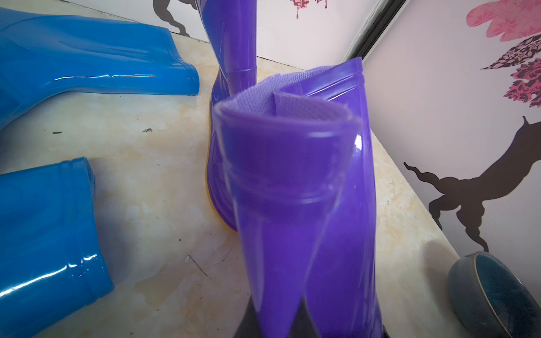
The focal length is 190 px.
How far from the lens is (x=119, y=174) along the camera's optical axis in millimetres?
225

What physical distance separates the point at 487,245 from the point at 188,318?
0.612 meters

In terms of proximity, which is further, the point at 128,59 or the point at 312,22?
the point at 312,22

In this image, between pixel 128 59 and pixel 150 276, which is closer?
pixel 150 276

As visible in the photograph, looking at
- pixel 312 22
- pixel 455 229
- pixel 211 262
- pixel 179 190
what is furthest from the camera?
pixel 312 22

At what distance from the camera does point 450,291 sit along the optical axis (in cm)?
31.6

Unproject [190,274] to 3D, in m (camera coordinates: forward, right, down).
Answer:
(0.199, -0.087, 0.110)

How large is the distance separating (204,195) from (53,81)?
22.1cm

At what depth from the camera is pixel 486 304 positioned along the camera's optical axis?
0.264m

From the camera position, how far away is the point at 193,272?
0.201 metres

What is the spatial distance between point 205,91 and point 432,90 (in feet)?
1.913

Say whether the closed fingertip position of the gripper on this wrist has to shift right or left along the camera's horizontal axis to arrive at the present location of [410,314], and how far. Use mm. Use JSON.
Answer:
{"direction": "right", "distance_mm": 205}

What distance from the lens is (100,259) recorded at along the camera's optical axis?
143mm

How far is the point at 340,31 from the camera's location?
642mm

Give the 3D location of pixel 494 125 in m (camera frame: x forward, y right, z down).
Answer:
(0.410, 0.486, -0.075)

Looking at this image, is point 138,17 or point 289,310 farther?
point 138,17

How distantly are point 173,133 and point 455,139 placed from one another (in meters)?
0.631

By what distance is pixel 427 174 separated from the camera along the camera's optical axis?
0.520 meters

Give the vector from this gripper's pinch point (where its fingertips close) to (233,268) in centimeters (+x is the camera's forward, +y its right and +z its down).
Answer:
(12.4, -4.5, 6.4)

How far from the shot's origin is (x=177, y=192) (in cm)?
24.1

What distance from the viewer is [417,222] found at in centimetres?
41.2

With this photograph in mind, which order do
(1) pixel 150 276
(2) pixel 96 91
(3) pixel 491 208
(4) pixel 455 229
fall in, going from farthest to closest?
(4) pixel 455 229 → (3) pixel 491 208 → (2) pixel 96 91 → (1) pixel 150 276

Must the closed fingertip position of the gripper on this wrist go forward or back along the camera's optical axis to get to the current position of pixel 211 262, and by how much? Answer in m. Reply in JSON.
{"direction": "forward", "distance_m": 0.118}

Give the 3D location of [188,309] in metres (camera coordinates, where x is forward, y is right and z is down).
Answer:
(0.183, -0.081, 0.134)

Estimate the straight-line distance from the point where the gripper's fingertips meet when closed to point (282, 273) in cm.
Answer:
3.8

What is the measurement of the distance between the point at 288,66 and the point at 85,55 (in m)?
0.493

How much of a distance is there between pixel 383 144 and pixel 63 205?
0.724 meters
